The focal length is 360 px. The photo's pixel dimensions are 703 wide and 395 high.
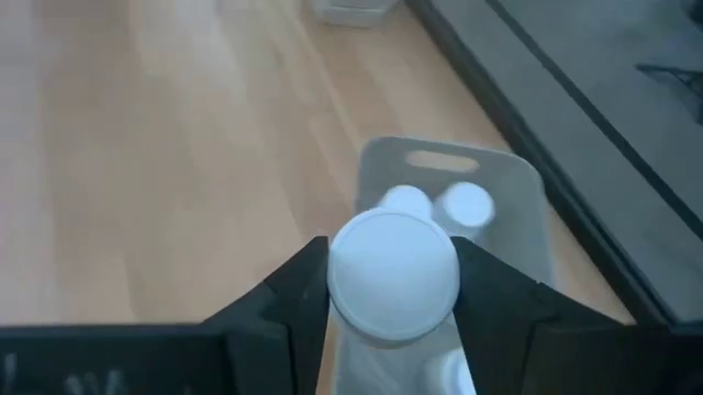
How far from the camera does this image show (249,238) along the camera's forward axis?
308 mm

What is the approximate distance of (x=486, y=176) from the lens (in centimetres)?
29.9

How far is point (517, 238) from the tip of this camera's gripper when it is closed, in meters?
0.209

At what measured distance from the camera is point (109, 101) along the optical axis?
1.161 ft

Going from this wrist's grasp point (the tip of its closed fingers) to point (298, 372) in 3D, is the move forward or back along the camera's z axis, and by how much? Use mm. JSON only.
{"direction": "back", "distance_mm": 42}

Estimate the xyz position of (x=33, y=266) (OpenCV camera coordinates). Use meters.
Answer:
(-0.248, 0.054, 0.277)

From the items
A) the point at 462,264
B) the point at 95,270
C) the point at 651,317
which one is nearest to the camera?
the point at 462,264

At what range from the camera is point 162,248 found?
29.5cm

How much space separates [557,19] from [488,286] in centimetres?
248.8

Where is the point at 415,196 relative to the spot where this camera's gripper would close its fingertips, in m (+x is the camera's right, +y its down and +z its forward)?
(0.038, -0.019, 0.153)

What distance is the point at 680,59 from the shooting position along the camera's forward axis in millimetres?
1972

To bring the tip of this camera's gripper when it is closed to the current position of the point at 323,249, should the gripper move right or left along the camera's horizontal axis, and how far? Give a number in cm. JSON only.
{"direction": "left", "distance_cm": 1.7}

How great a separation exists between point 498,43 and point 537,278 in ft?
6.295

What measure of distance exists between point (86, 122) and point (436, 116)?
35.4cm

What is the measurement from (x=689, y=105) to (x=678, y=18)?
29.42 inches

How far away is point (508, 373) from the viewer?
0.217ft

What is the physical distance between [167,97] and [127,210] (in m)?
0.128

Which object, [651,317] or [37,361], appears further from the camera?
[651,317]

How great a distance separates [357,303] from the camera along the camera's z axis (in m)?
0.093

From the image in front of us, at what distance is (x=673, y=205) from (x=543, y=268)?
1812mm

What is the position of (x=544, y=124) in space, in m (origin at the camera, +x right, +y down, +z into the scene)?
(0.894, -0.334, 1.630)

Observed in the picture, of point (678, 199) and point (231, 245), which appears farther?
point (678, 199)

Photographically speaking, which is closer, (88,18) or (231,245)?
(231,245)

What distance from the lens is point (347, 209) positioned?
0.331m

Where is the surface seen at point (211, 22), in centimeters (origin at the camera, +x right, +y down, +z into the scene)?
(-16.4, -20.7, 41.9)

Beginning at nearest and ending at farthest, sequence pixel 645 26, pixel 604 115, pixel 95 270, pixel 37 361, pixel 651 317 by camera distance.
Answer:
pixel 37 361
pixel 95 270
pixel 651 317
pixel 604 115
pixel 645 26

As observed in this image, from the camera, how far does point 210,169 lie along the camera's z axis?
13.09 inches
